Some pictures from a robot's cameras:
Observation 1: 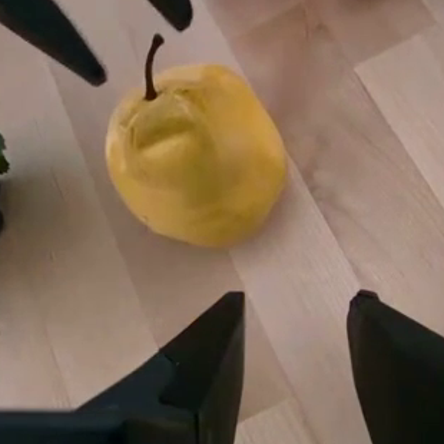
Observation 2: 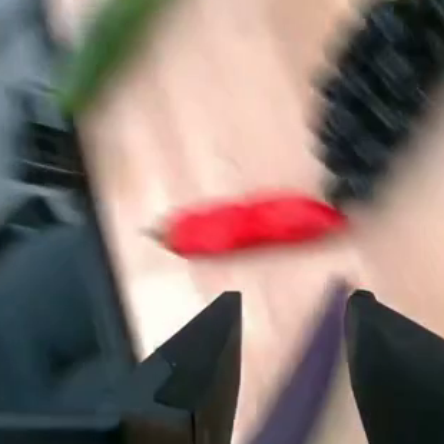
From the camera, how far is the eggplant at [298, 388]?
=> 27 cm
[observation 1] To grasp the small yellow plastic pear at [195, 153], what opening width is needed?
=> 7 cm
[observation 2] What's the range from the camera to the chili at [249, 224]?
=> 29 cm
